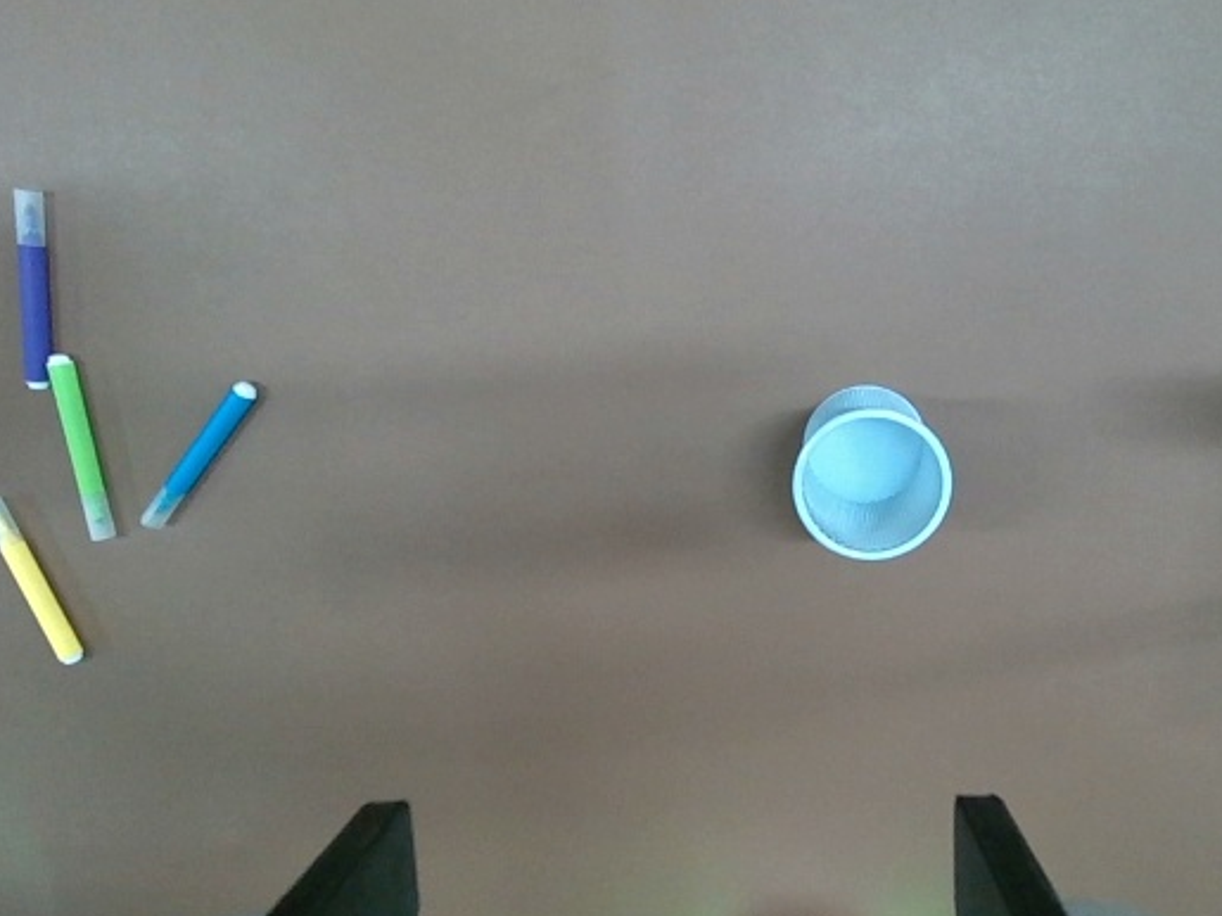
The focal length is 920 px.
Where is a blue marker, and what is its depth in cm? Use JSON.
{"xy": [236, 404], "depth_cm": 61.8}
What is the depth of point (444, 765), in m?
0.70
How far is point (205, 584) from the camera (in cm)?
67.3
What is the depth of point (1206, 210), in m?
0.57
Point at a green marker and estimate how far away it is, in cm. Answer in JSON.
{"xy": [62, 369], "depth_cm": 61.7}
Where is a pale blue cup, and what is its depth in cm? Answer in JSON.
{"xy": [874, 468], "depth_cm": 61.4}
